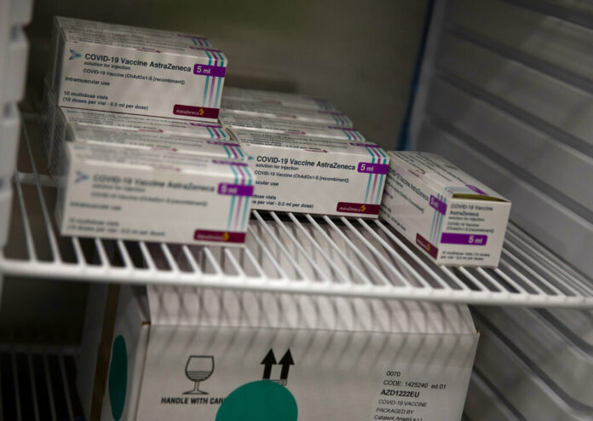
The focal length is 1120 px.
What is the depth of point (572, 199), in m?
0.839
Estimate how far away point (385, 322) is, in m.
0.803
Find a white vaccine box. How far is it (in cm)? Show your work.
Pixel: (152, 195)
Edge pixels: (59, 188), (250, 204)
Span in the image = √((250 - 59)² + (204 - 188)²) = 192 px
Physical span ≈ 12.7 cm
Distance from the camera = focal length · physical span / span in the image = 1120 · 12.7 / 192 = 74.1 cm
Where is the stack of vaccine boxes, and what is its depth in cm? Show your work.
Pixel: (141, 136)
Edge pixels: (71, 19), (204, 242)
Span in the image = √((204 - 71)² + (242 - 19)²) = 260 px
Physical span ≈ 18.4 cm
Distance from the camera = focal length · physical span / span in the image = 1120 · 18.4 / 260 = 79.3 cm
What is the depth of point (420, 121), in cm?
107.3
